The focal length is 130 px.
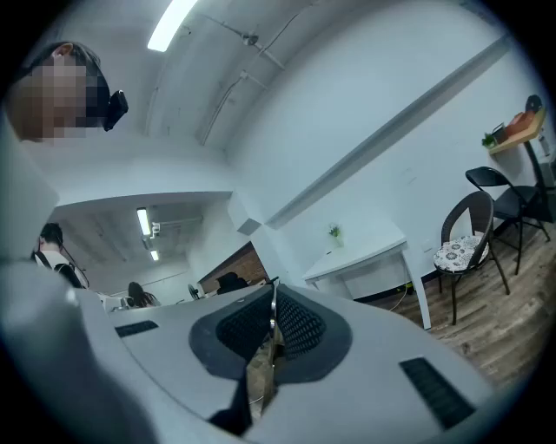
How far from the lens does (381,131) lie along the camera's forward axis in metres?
0.832

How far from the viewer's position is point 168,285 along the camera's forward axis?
5120mm

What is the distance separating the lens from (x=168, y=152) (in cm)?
146.2

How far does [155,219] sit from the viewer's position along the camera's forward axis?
9.516ft

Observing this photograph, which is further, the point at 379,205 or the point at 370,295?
the point at 370,295

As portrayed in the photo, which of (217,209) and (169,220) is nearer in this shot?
(217,209)

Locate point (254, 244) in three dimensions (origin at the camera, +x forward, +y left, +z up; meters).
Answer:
(2.100, 0.382, -0.385)

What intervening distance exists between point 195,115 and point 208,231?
2.802 m

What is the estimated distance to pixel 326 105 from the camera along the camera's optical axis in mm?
1038

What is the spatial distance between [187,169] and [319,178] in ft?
5.799

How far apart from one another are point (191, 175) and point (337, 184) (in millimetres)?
1890

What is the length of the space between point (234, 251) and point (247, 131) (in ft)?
7.556

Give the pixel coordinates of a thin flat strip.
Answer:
[260, 372]

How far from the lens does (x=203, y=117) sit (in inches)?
64.75

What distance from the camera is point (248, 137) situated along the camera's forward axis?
1.800 meters

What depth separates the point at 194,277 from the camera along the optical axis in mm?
6156

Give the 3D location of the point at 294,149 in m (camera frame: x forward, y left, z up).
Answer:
(1.372, -0.199, 0.821)

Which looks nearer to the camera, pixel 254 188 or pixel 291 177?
pixel 291 177
